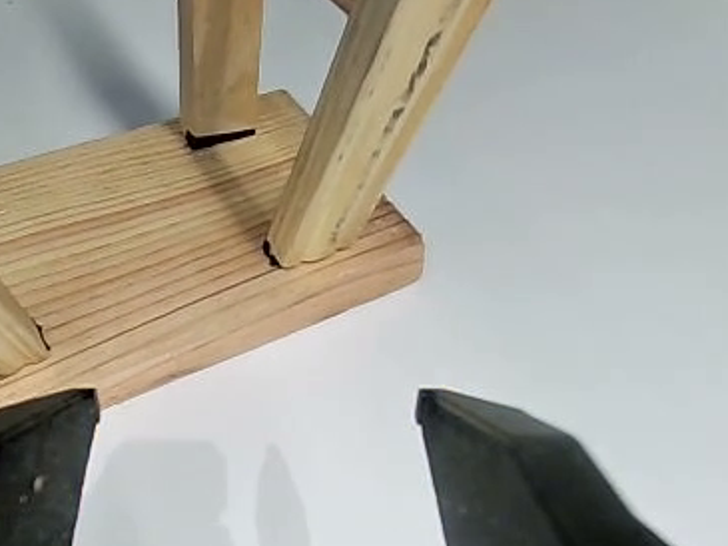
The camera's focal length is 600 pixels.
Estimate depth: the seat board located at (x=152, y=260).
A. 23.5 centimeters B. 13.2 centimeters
A
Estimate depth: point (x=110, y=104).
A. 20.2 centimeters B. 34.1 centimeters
B
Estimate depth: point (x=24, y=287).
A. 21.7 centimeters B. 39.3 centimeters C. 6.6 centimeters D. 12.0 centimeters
A
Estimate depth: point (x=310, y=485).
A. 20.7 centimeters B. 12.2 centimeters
A
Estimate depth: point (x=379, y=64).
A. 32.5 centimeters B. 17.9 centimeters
B
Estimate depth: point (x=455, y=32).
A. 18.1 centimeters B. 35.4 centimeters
A
